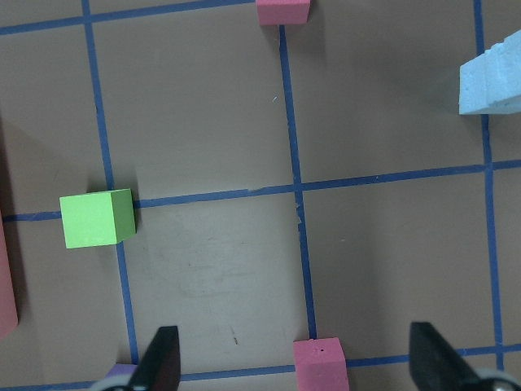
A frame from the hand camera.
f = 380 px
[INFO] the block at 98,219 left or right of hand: left
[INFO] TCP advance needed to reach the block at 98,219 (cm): 26.9
